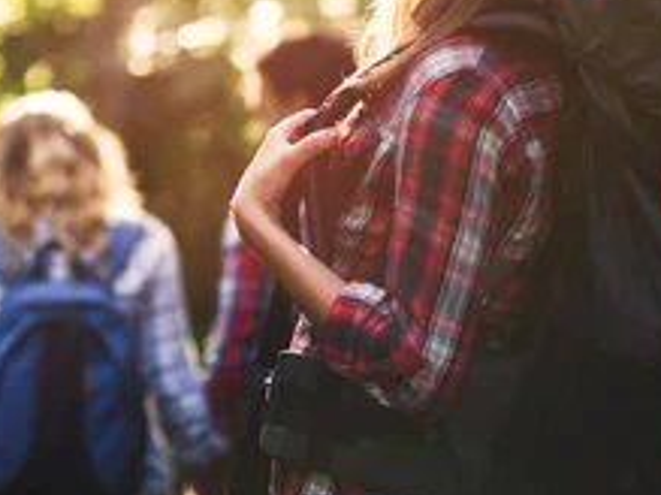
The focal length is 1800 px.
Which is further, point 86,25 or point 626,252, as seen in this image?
point 86,25

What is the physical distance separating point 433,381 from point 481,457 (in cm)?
14

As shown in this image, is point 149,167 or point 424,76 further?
point 149,167

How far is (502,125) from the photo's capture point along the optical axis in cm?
254

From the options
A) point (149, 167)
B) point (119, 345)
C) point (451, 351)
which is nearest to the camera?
point (451, 351)

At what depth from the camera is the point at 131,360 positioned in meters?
5.22

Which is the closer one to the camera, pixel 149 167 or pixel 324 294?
pixel 324 294

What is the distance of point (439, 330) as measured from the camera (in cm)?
249

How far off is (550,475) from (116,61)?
32.2ft

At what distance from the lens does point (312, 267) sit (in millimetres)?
2612

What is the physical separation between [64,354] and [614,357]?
284cm

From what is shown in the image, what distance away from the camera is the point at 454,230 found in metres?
2.51

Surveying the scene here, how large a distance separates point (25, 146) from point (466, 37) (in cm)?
294

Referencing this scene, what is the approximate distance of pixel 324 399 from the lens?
2638mm

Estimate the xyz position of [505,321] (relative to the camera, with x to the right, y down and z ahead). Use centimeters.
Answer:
(25, 11, 261)

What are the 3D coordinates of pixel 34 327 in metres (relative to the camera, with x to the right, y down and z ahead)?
(-0.83, 0.22, 5.05)

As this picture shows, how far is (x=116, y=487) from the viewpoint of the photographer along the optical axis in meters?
5.07

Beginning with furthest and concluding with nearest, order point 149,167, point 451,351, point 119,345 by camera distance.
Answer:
point 149,167 → point 119,345 → point 451,351

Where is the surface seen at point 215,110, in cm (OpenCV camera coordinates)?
(-73, -88, 1146)

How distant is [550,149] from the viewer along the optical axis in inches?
103

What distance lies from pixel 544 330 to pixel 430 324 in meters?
0.19

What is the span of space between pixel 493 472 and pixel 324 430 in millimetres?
257

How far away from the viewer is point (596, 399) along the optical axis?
2.50m
